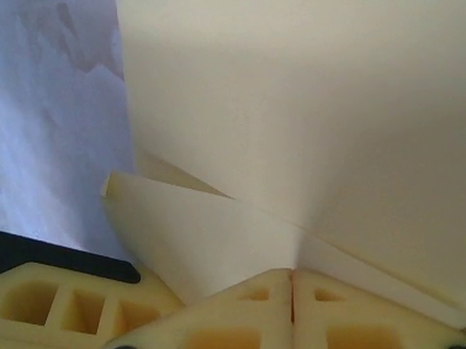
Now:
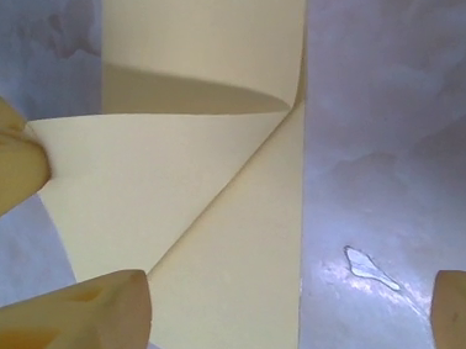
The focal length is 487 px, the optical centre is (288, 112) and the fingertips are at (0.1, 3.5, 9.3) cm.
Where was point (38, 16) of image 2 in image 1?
[44, 2]
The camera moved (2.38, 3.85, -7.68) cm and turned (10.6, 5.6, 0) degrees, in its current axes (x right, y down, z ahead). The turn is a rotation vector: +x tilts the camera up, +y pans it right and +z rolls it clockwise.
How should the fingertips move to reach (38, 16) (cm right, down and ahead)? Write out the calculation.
Same point in image 1: (44, 2)
Lens distortion: small
With the camera's turn undone = (44, 2) rotated by (-10.6, -5.6, 0) degrees = (-12, 90)
Parallax in y = 90 − 16 = 74 px
Pixels from centre = 90 − 112 = -22 px
Depth = (focal length × move down − pixels from centre × move ahead) ÷ parallax = (487 × 3.85 − (-22) × (-7.68)) ÷ 74 = (1874.95 − 168.96) ÷ 74 = 1705.99 ÷ 74 = 23.1 cm
Right of the camera = (x − centre x) × depth ÷ focal length = (38 − 288) × 23.1 ÷ 487 = -11.9 cm
Down from the camera = (y − centre y) × depth ÷ focal length = (16 − 112) × 23.1 ÷ 487 = -4.6 cm
Offset = (right, down, depth) − fingertips = (-11.9, -4.6, 23.1) − (0.1, 3.5, 9.3) = (-12.0, -8.1, 13.8) cm
Between the fingers? no
